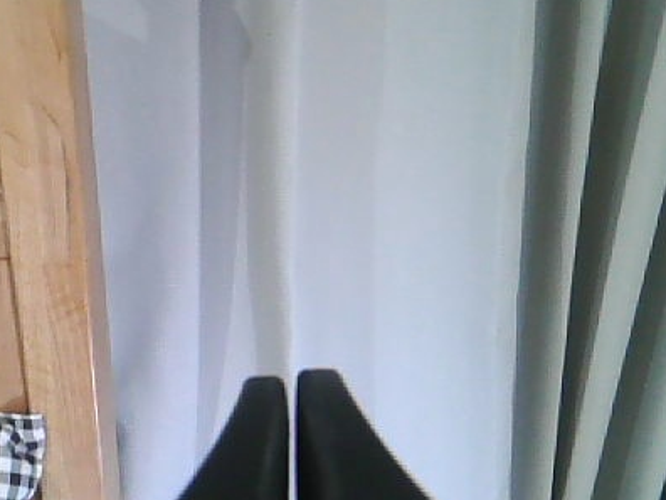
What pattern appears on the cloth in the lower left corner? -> A black and white check
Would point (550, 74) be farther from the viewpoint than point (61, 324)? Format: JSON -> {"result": true}
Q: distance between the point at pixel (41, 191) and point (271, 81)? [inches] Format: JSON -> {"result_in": 8.3}
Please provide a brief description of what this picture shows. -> The picture shows pale hanging curtains beside a light wooden upright, with a small piece of checked cloth at the lower left and two dark gripper fingers at the bottom.
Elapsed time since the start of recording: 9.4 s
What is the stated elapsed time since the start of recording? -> 9.4 s
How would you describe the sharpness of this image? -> The image is somewhat soft and lacks fine detail.
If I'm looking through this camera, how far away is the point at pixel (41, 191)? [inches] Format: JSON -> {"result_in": 25.2}
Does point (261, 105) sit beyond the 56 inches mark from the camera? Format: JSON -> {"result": false}
